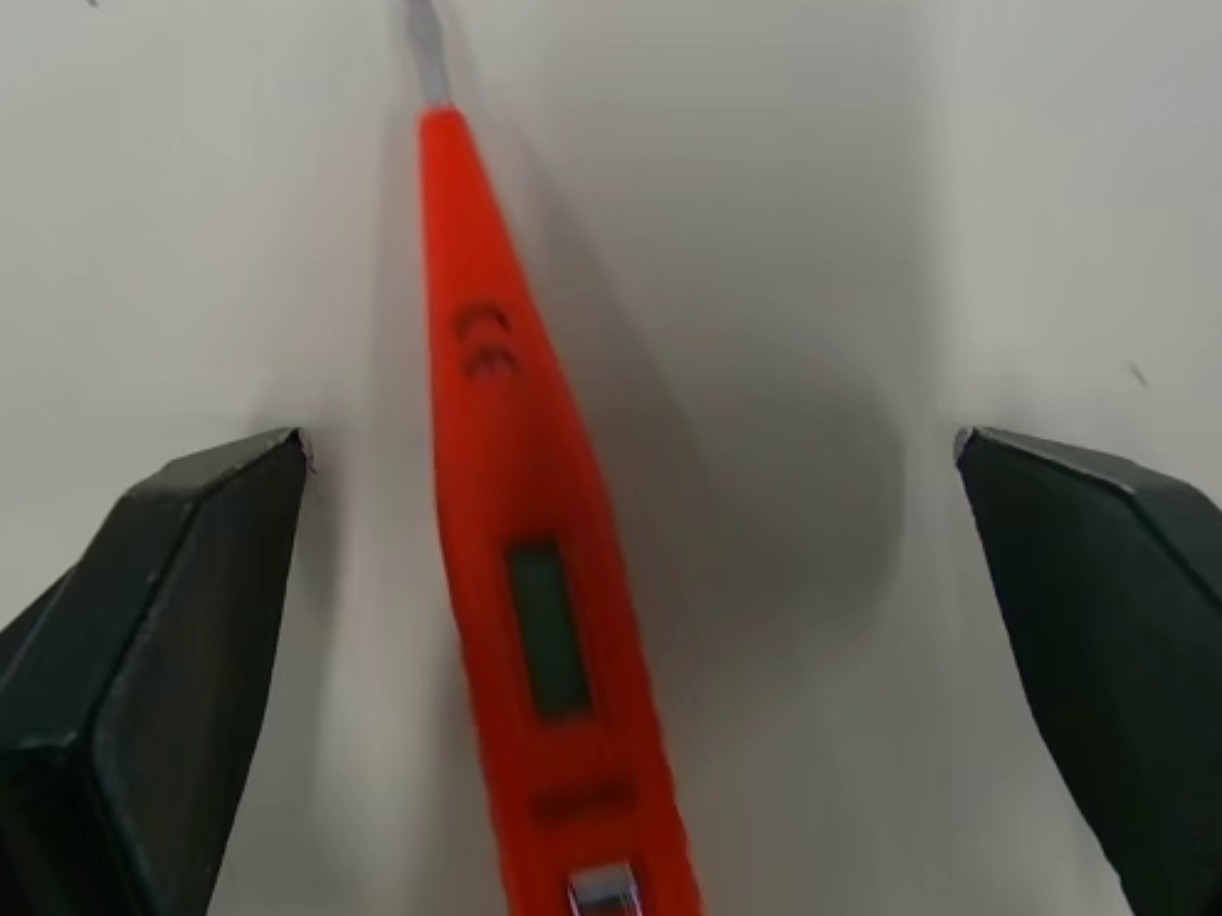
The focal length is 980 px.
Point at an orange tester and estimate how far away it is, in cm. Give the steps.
Position in the image: (522, 608)
Endpoints: (438, 500), (595, 465)
Span in the image = sqrt((595 - 438)^2 + (500 - 465)^2) = 161 px
Physical span: about 1.6 cm
Distance = focal length * physical span / span in the image = 980 * 1.6 / 161 = 9.7 cm
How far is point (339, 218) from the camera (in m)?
0.108
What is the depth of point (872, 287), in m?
0.110
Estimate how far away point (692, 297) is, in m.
0.107
